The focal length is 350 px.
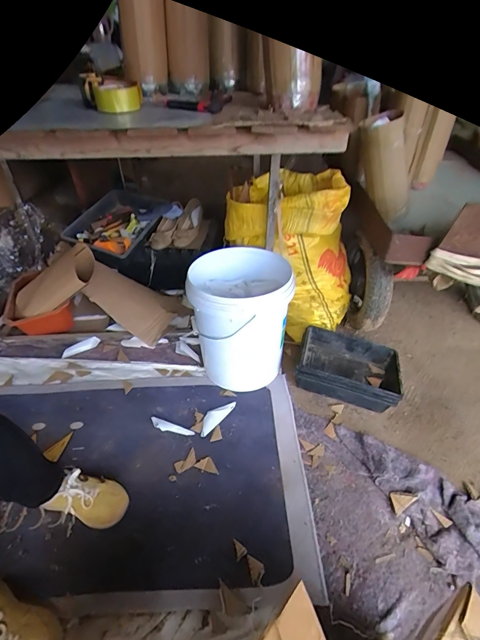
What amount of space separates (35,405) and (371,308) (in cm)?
110.7

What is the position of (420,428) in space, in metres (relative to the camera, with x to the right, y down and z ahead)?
(0.528, 0.316, 1.027)

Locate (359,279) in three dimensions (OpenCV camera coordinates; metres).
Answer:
(0.431, -0.146, 1.270)

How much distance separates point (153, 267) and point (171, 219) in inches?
7.49

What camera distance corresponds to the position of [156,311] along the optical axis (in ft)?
4.04

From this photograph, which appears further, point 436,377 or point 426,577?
point 436,377

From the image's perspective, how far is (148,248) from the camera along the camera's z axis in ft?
4.37

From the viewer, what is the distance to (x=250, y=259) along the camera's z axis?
42.54 inches

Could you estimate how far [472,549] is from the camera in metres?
0.77

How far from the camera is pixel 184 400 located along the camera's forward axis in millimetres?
1080

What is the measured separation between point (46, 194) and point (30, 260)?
426mm

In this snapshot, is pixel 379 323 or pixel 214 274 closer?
pixel 214 274

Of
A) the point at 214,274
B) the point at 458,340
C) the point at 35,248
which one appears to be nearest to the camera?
the point at 214,274

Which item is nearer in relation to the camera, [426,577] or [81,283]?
[426,577]

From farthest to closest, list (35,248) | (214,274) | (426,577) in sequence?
(35,248)
(214,274)
(426,577)

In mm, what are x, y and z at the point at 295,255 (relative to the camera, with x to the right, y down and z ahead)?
(175, -204, 1109)

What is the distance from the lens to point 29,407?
3.530 feet

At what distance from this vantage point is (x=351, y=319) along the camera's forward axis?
4.232 ft

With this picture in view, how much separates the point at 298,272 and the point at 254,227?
0.22 meters

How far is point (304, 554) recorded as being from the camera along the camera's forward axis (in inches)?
30.10

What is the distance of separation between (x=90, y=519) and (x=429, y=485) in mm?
814

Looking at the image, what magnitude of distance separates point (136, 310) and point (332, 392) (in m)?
0.71

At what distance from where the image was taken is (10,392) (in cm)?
109.9
